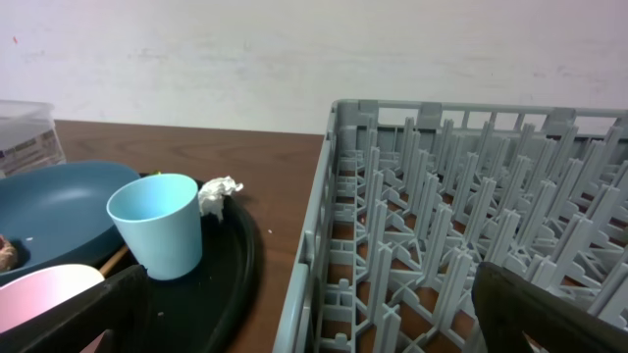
How far is the large dark blue bowl at x=57, y=226 laterally from where the fingertips are?
[A] 12.0 in right [B] 12.0 in left
[B] 12.0 in left
How far must you still advance to be level with the large dark blue bowl at x=57, y=226?
[A] 9.5 in [B] 4.9 in
[A] 9.5 in
